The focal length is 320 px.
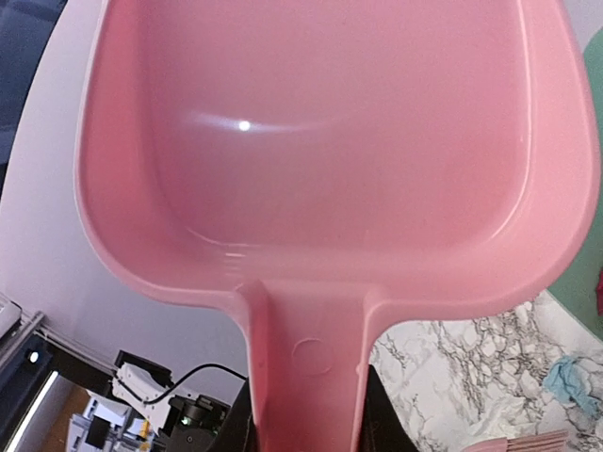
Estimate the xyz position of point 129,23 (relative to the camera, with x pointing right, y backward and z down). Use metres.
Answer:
(-0.059, -0.091, -0.072)

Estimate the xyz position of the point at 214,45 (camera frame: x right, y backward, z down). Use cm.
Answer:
(-2.7, -9.6, -6.0)

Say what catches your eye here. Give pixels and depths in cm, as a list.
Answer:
- pan (330, 141): 9.3 cm

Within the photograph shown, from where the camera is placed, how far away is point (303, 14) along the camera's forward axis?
0.09 metres

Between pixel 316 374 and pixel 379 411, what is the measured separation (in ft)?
0.07

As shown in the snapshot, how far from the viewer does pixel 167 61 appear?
0.10 metres

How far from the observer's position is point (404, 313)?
0.204ft

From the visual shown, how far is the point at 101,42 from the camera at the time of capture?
0.08 meters

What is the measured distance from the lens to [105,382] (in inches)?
30.33

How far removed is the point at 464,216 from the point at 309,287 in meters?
0.05

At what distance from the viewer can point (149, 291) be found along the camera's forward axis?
0.238ft

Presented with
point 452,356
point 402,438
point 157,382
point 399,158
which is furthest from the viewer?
point 157,382

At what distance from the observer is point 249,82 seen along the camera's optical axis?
0.10m

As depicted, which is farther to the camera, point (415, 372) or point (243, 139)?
point (415, 372)

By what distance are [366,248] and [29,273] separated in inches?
36.01

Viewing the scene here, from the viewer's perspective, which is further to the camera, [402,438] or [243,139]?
[243,139]

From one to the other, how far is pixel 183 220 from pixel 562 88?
0.13 m

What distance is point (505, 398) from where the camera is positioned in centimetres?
30.9
